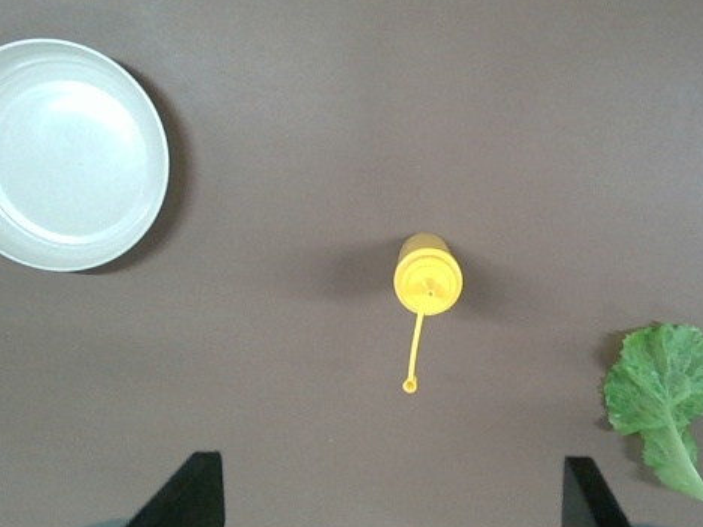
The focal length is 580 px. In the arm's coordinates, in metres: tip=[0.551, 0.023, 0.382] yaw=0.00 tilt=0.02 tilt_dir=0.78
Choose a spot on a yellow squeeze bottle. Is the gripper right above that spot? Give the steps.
Yellow squeeze bottle: at (427, 281)
Spot straight below the gripper: (412, 310)
Offset right in the picture: about 0.011 m
Offset up in the picture: about 0.020 m
Picture right, in the arm's axes = (cos(yaw), sin(yaw)) = (cos(0.00), sin(0.00)) = (1.000, 0.000)
Picture up, in the arm's axes = (-sin(yaw), cos(yaw)) = (0.000, 1.000)
Move = offset right * picture right + offset up * picture up = 0.011 * (1.000, 0.000) + 0.020 * (0.000, 1.000) = (0.011, 0.020) m
Goal = tip + move = (0.551, 0.023) + (0.011, 0.020) = (0.562, 0.043) m
Length of the move = sqrt(0.011^2 + 0.020^2) = 0.023 m
Lined up (within 0.02 m)? 0.023 >= 0.02, so no
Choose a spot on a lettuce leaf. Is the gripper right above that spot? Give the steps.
Lettuce leaf: at (664, 382)
Spot straight below the gripper: (412, 310)
Offset right in the picture: about 0.234 m
Offset up in the picture: about -0.098 m
Picture right, in the arm's axes = (cos(yaw), sin(yaw)) = (cos(0.00), sin(0.00)) = (1.000, 0.000)
Picture up, in the arm's axes = (-sin(yaw), cos(yaw)) = (0.000, 1.000)
Move = offset right * picture right + offset up * picture up = 0.234 * (1.000, 0.000) + (-0.098) * (0.000, 1.000) = (0.234, -0.098) m
Goal = tip + move = (0.551, 0.023) + (0.234, -0.098) = (0.785, -0.075) m
Length of the move = sqrt(0.234^2 + (-0.098)^2) = 0.254 m
Lined up (within 0.02 m)? 0.254 >= 0.02, so no
